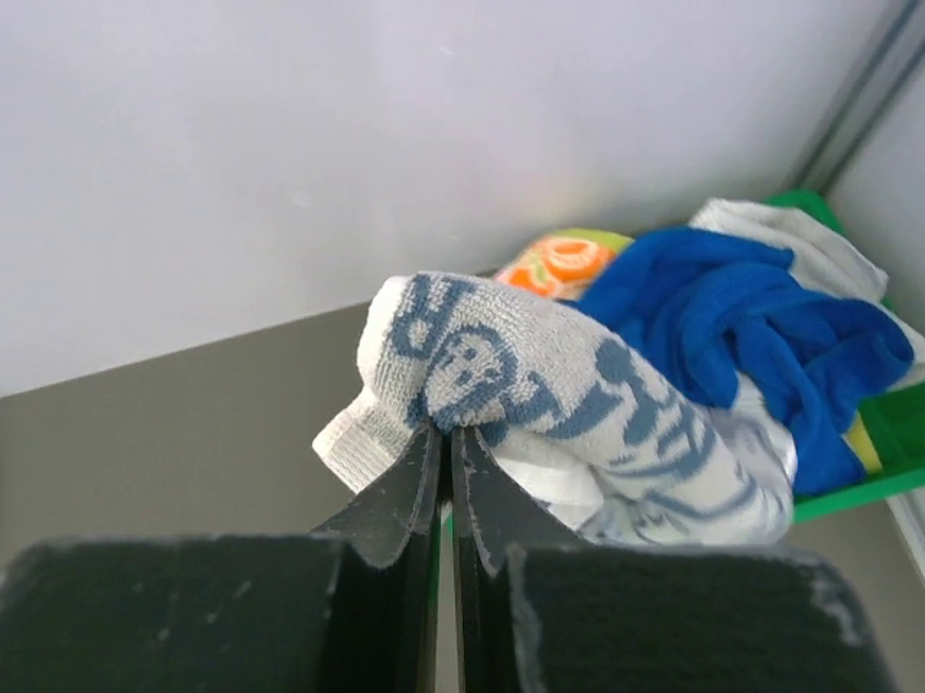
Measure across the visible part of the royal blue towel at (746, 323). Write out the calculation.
Real span ~ 20.9 cm
Endpoints: (642, 237), (854, 413)
Span in the image = sqrt((854 - 642)**2 + (413 - 237)**2) = 276 px
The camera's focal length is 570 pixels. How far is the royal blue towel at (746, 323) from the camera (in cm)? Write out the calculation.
Distance = focal length * real span / span in the image = 570 * 20.9 / 276 = 43.2 cm
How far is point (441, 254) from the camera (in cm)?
52.0
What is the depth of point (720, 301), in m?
0.43
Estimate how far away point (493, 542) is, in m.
0.07
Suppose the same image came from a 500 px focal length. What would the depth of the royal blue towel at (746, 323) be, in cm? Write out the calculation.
Distance = focal length * real span / span in the image = 500 * 20.9 / 276 = 37.9 cm
